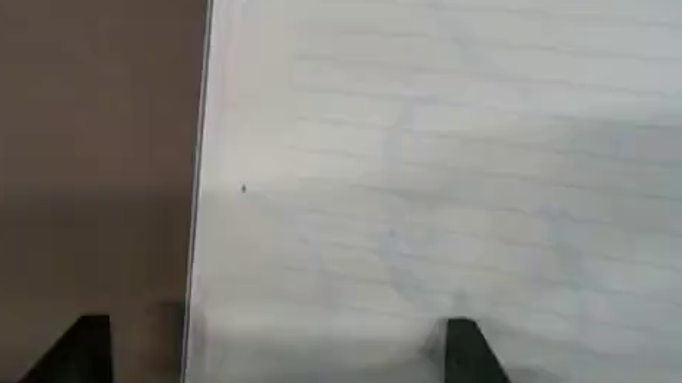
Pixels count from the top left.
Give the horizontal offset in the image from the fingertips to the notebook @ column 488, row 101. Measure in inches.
right by 2
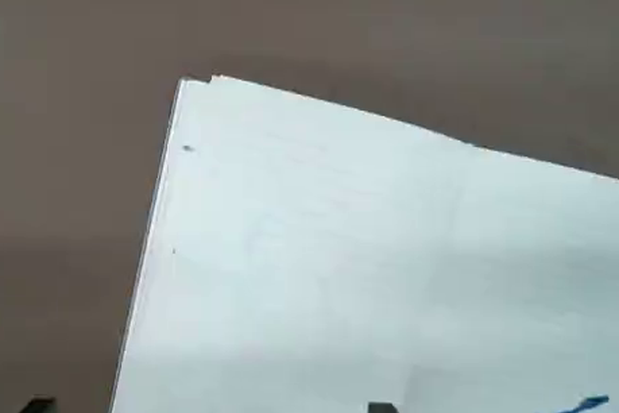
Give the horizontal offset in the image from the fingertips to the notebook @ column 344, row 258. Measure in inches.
right by 2
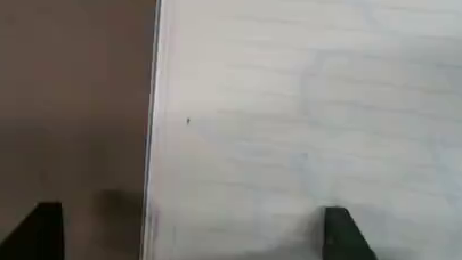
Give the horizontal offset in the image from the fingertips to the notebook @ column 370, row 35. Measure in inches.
right by 2
